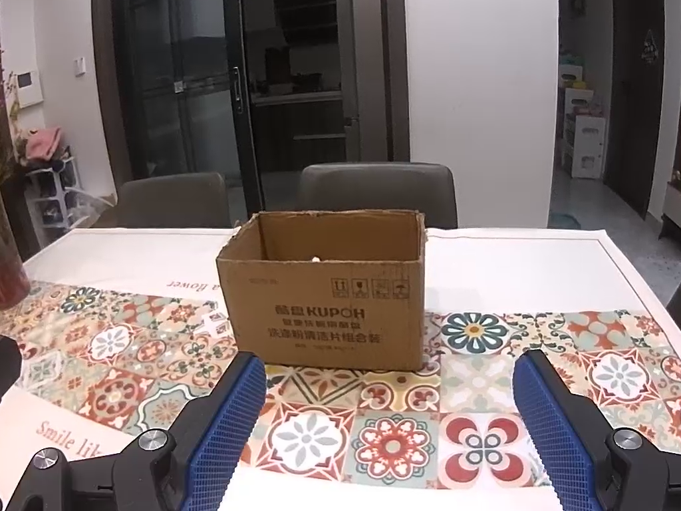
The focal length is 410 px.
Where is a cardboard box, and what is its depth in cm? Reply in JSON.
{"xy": [322, 287], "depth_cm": 43.0}
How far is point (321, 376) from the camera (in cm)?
47.6
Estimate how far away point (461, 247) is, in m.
0.775
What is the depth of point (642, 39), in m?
2.434
